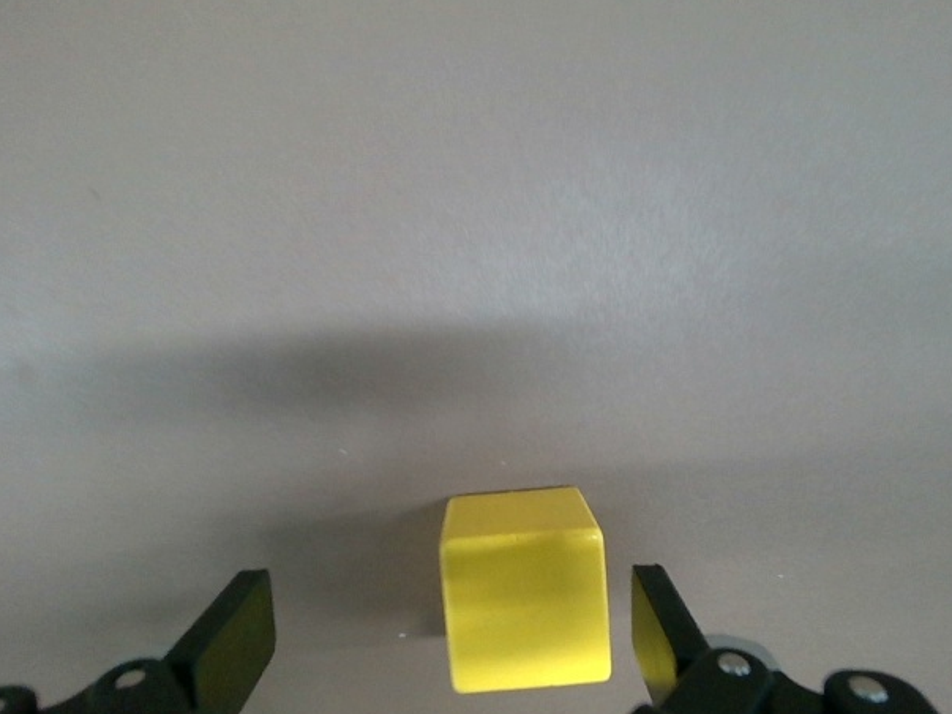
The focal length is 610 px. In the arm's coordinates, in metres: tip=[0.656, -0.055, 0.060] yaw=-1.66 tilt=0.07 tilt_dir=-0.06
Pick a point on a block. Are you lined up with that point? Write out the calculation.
Block: pixel (521, 589)
Spot straight below the gripper: (456, 556)
Error right in the image ≈ 0.020 m
Error up in the image ≈ -0.011 m
Image right, in the arm's axes = (cos(yaw), sin(yaw)) = (cos(-1.66), sin(-1.66)) = (-0.089, -0.996)
Image up, in the arm's axes = (-sin(yaw), cos(yaw)) = (0.996, -0.089)
Move = error right × image right + error up × image up = 0.020 × (-0.089, -0.996) + (-0.011) × (0.996, -0.089) = (-0.013, -0.019) m
Target = tip + move = (0.656, -0.055) + (-0.013, -0.019) = (0.643, -0.074) m
Distance to move = √((-0.013)² + (-0.019)²) = 0.023 m
Lined up (within 0.02 m)? 0.023 ≥ 0.02, so no
